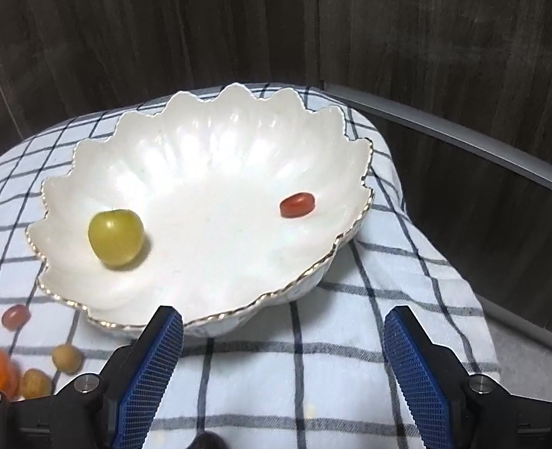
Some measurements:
Distance between the surface at column 324, row 10 and the surface at column 495, row 372 please
[millimeters] Number only. 552
What distance separates the surface at column 429, row 327 from the camera (millimeters)? Number only. 221
Range to the surface at column 331, row 119 (millimeters)? Number only. 312
Estimate how far from the lens the surface at column 495, row 372 is. [millimeters] Number only. 187
Compared with the surface at column 304, row 248, is the surface at column 532, row 71 farther from the camera? Yes.
Not the pixel distance, the real one: how far is the surface at column 532, row 71 from the surface at column 304, row 248 (millimeters)? Number only. 392
